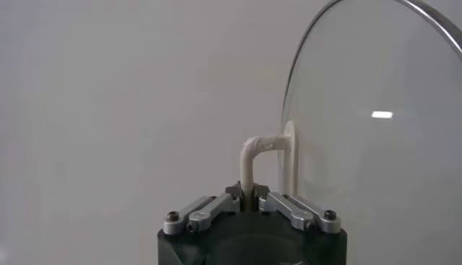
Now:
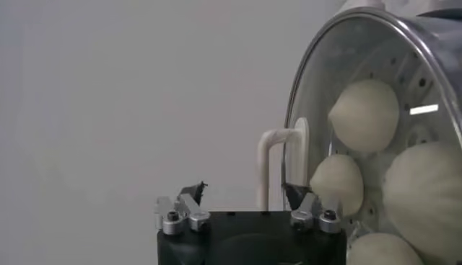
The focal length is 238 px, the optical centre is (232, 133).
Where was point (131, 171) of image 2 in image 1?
[197, 26]
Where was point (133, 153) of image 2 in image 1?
[195, 10]
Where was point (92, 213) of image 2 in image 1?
[175, 74]
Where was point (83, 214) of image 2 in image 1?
[169, 77]
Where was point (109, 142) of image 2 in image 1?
[172, 10]
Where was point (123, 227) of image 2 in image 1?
[204, 77]
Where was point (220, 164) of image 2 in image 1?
out of view
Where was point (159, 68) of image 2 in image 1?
out of view
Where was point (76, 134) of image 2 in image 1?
[144, 13]
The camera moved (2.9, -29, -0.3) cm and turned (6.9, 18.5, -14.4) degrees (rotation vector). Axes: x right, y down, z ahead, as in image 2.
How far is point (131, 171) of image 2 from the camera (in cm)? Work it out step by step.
Same point in image 1: (197, 26)
Lens distortion: small
Corrected for the turn = (197, 26) rotated by (-6.9, -18.5, 14.4) degrees = (143, 36)
Parallax in y = 36 - 171 = -135 px
Pixels from centre = 36 - 133 = -97 px
Depth = (focal length · move down - pixels from centre · move ahead) / parallax = (238 · (-29) - (-97) · (-0.3)) / (-135) = (-6902 - 29.1) / (-135) = -6931.1 / (-135) = 51.3 cm
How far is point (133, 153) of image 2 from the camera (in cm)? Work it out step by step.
Same point in image 1: (195, 10)
Lens distortion: small
Corrected for the turn = (195, 10) rotated by (-6.9, -18.5, 14.4) degrees = (146, 21)
Parallax in y = 21 - 153 = -132 px
Pixels from centre = 21 - 133 = -112 px
Depth = (focal length · move down - pixels from centre · move ahead) / parallax = (238 · (-29) - (-112) · (-0.3)) / (-132) = (-6902 - 33.6) / (-132) = -6935.6 / (-132) = 52.5 cm
